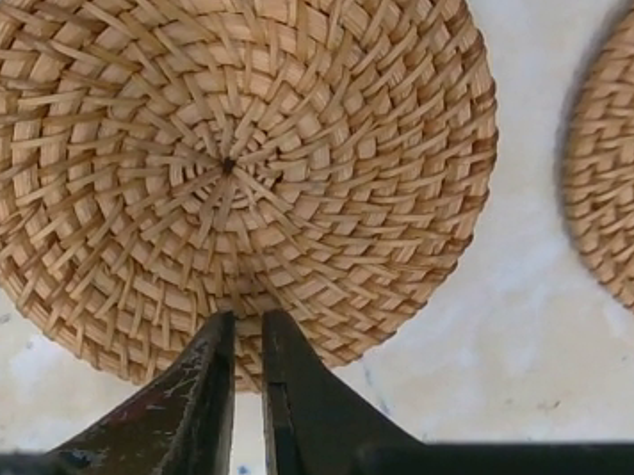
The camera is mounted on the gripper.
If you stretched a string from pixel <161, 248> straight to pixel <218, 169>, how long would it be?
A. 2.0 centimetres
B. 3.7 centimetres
A
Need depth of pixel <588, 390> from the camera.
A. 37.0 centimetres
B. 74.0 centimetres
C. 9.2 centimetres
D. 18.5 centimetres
D
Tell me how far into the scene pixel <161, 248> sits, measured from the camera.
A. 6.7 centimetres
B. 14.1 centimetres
B
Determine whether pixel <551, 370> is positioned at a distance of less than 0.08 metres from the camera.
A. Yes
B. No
B
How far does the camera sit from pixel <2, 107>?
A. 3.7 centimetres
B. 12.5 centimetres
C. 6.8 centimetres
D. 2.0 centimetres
B
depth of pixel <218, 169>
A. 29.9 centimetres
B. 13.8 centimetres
B
